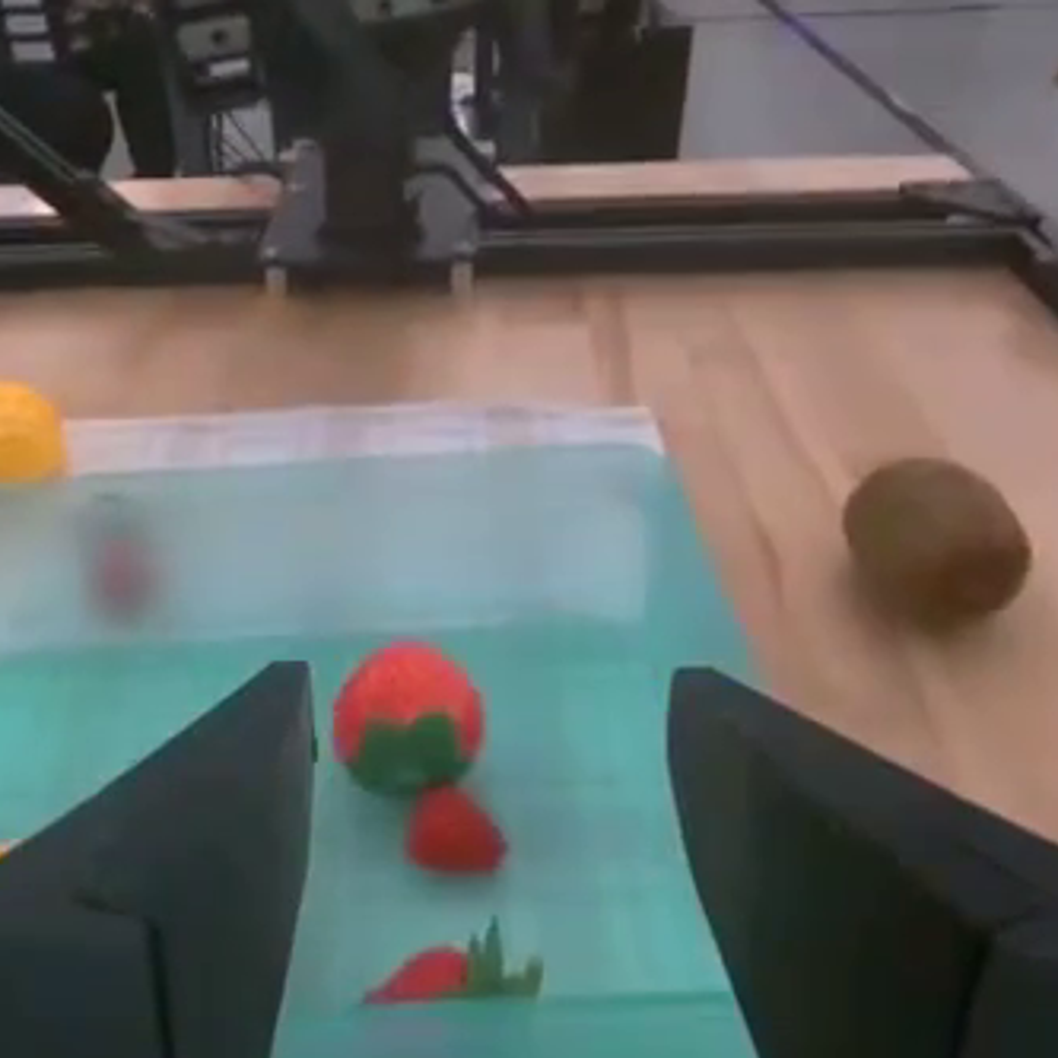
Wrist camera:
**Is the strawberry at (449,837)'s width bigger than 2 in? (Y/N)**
N.

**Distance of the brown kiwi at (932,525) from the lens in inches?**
13.4

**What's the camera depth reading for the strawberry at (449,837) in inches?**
10.9

